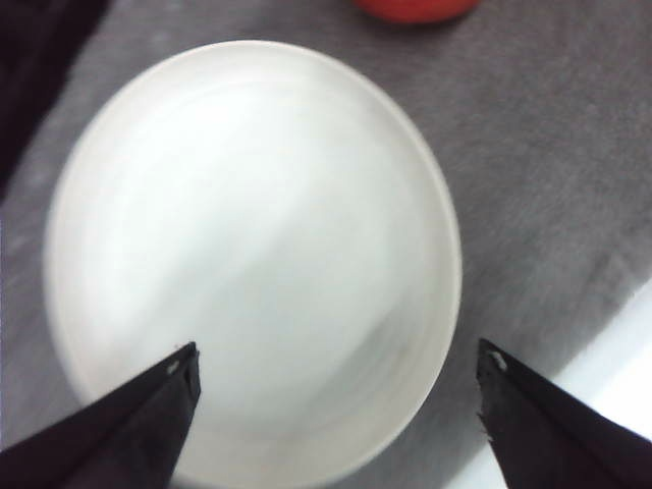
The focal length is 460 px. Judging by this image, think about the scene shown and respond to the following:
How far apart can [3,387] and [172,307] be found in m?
0.136

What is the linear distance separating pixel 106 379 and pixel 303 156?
0.490ft

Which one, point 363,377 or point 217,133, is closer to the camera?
point 363,377

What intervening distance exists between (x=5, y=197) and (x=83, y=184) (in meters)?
0.085

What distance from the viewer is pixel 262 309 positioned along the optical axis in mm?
223

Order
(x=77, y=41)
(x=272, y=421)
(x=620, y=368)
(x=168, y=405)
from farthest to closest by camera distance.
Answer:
(x=77, y=41) > (x=272, y=421) > (x=620, y=368) > (x=168, y=405)

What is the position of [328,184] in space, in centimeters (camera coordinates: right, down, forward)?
(-0.5, -2.7, 21.6)

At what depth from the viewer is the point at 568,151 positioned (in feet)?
0.626

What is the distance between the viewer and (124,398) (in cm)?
9.3

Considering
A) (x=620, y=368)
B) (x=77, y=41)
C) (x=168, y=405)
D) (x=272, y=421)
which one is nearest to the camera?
(x=168, y=405)

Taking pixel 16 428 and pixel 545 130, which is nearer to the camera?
pixel 545 130

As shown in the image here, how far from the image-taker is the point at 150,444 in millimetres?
95

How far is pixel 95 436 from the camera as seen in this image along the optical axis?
8.0 centimetres

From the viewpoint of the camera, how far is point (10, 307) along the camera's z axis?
0.917ft

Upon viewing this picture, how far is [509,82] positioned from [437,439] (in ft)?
0.518

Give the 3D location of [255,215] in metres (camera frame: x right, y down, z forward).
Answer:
(-0.041, -0.014, 0.227)

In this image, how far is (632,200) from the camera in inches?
7.25

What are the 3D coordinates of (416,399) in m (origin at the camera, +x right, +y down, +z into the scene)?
(0.031, 0.063, 0.188)

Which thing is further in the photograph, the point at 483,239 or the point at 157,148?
the point at 157,148

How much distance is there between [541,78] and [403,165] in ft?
0.223

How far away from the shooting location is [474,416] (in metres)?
0.200

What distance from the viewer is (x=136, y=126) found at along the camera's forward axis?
0.233 m

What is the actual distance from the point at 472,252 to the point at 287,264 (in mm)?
85
